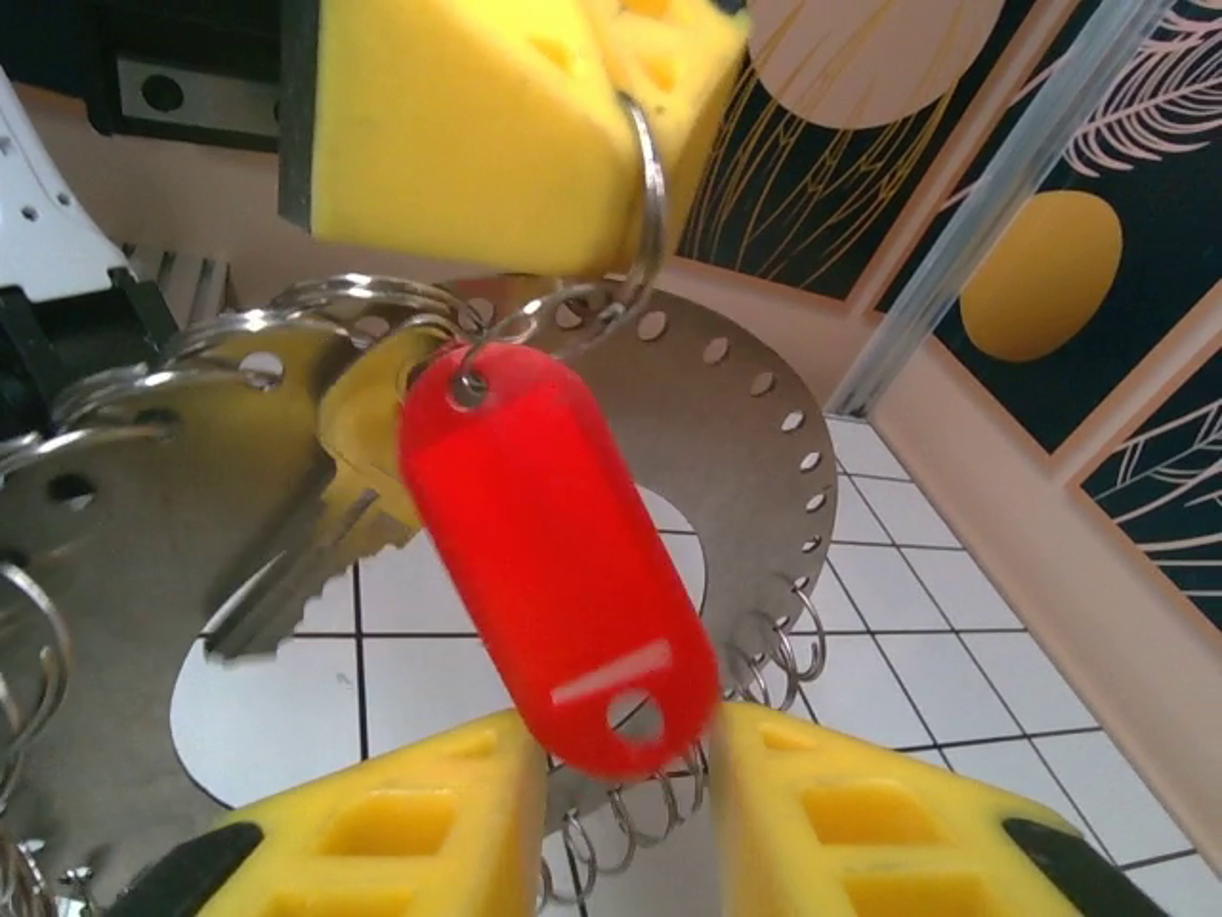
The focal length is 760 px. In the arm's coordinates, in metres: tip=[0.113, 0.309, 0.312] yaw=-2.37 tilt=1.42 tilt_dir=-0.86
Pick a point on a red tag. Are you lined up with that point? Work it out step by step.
Red tag: pixel (552, 556)
Going straight down, the gripper lands at: (627, 745)
Gap right in the picture: about -0.020 m
Gap up in the picture: about -0.002 m
Picture right, in the arm's axes = (cos(yaw), sin(yaw)) = (cos(-2.37), sin(-2.37)) = (-0.717, -0.697)
Picture up, in the arm's axes = (-sin(yaw), cos(yaw)) = (0.697, -0.717)
Move = gap right * picture right + gap up * picture up = -0.020 * (-0.717, -0.697) + (-0.002) * (0.697, -0.717) = (0.013, 0.015) m
Target = tip + move = (0.113, 0.309) + (0.013, 0.015) = (0.126, 0.324) m
Length of the move = sqrt(0.013^2 + 0.015^2) = 0.01985 m
Lined up (within 0.02 m)? 0.01985 < 0.02, so yes
